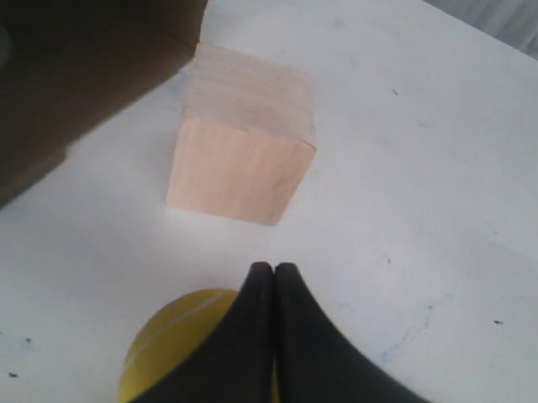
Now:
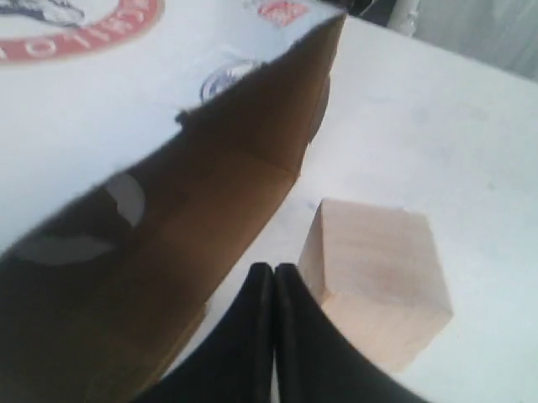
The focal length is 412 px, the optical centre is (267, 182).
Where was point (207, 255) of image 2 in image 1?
[77, 105]
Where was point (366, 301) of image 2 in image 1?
[227, 128]
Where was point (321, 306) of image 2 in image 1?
[181, 131]
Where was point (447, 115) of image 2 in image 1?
[364, 27]
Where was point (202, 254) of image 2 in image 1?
[71, 104]
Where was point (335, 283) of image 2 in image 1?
[198, 108]
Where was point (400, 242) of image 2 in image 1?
[277, 88]
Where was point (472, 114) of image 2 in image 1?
[387, 31]
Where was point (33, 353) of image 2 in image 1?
out of view
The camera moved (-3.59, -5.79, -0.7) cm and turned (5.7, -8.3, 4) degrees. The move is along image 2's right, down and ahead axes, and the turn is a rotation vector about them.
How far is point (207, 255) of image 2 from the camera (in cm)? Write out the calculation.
Match in image 1: (77, 105)
Lens distortion: small
Without the rotation = (77, 105) rotated by (-5.7, 8.3, -4) degrees = (144, 160)
Parallax in y = 160 − 255 = -95 px
Pixels from centre = 160 − 182 = -22 px
Depth = (focal length × move down − pixels from centre × move ahead) / parallax = (412 × (-5.79) − (-22) × (-0.7)) / (-95) = (-2385.48 − 15.4) / (-95) = -2400.88 / (-95) = 25.3 cm
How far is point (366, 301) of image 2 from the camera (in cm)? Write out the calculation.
Match in image 1: (227, 128)
Lens distortion: small
Without the rotation = (227, 128) rotated by (-5.7, 8.3, -4) degrees = (285, 170)
Parallax in y = 170 − 301 = -131 px
Pixels from centre = 170 − 182 = -12 px
Depth = (focal length × move down − pixels from centre × move ahead) / parallax = (412 × (-5.79) − (-12) × (-0.7)) / (-131) = (-2385.48 − 8.4) / (-131) = -2393.88 / (-131) = 18.3 cm
